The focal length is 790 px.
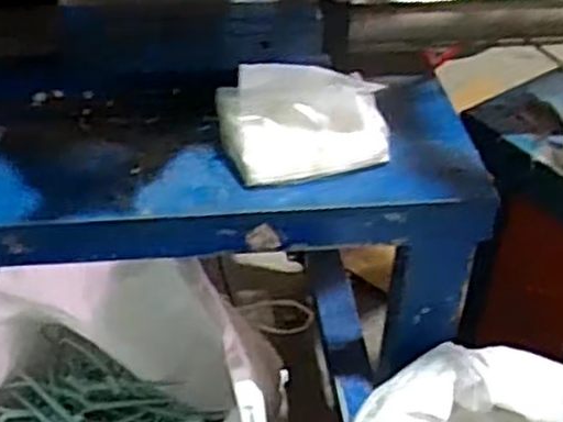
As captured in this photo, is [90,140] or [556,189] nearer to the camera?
[90,140]

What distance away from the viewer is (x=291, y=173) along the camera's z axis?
0.607m

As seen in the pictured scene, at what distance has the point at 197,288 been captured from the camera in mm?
770

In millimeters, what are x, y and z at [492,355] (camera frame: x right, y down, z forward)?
(187, 129, 706)

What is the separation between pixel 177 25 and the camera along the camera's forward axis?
0.700 m

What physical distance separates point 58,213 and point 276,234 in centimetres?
16.2

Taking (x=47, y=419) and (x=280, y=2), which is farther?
(x=47, y=419)

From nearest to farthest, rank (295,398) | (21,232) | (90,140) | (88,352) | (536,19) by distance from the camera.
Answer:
(21,232) → (90,140) → (536,19) → (88,352) → (295,398)

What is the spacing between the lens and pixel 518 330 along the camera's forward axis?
96.6 cm

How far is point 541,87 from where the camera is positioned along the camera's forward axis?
2.890ft

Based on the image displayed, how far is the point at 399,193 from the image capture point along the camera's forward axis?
1.990ft

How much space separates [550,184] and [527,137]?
5.2 centimetres

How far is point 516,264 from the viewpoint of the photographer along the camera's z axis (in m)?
0.920

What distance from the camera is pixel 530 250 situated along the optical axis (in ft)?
2.881

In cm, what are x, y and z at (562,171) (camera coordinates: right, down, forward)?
(27.0, -3.8, 76.5)

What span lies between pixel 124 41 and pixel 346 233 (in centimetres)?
26.3

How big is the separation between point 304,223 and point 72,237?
17.6cm

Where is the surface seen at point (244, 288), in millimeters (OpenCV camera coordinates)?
(-69, 144, 1464)

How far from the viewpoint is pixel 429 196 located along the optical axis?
1.974ft

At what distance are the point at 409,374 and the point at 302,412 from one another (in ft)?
1.990

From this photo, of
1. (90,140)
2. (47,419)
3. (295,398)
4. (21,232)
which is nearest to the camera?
(21,232)

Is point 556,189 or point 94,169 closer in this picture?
point 94,169

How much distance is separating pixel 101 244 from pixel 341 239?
0.183 meters
